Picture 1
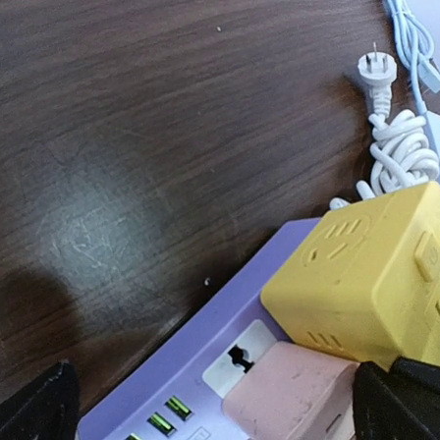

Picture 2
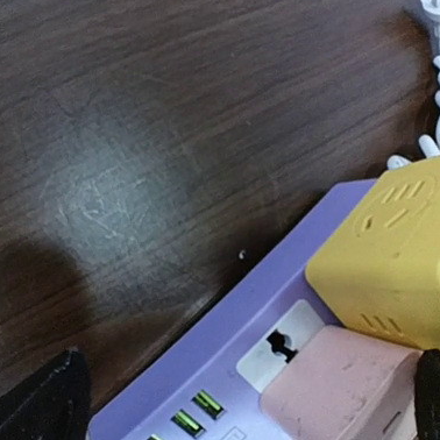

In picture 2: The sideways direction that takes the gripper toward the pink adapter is right.
